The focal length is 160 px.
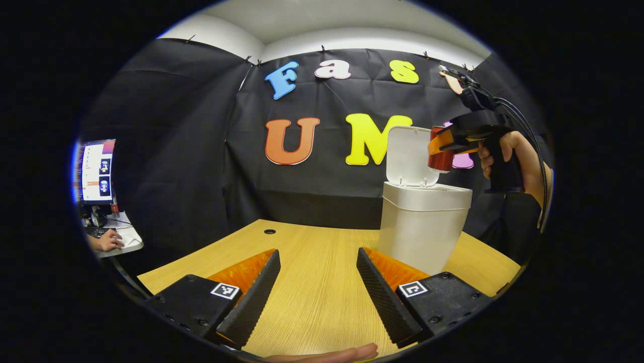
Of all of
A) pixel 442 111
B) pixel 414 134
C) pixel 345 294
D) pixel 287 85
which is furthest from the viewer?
pixel 287 85

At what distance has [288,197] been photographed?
769 mm

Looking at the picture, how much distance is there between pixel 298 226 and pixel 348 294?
492 millimetres

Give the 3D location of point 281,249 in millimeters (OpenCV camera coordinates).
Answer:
(-134, 251, 501)

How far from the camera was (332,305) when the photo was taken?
0.249m

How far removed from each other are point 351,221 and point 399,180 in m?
0.376

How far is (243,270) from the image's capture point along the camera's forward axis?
9.5cm

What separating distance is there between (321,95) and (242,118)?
1.583 feet

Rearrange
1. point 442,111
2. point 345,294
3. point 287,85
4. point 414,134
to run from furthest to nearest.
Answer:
point 287,85 > point 442,111 > point 414,134 > point 345,294

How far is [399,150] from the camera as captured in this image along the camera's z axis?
40.8 cm

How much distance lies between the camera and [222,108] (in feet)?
2.381

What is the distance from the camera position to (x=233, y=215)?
0.835 meters

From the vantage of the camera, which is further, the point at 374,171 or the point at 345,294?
the point at 374,171

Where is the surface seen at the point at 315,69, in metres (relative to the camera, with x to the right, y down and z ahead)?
(-0.030, -0.814, 0.758)

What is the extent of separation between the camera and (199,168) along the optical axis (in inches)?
26.11

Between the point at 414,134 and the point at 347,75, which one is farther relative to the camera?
the point at 347,75

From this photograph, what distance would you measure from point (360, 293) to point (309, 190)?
1.800ft

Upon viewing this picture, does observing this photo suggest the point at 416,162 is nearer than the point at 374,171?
Yes

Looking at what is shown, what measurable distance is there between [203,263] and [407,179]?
66.4cm

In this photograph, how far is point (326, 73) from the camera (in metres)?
0.742

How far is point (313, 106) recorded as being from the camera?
2.546 feet

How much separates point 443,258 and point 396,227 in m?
0.173

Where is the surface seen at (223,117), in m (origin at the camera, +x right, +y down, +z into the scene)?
(-0.573, -0.454, 0.750)
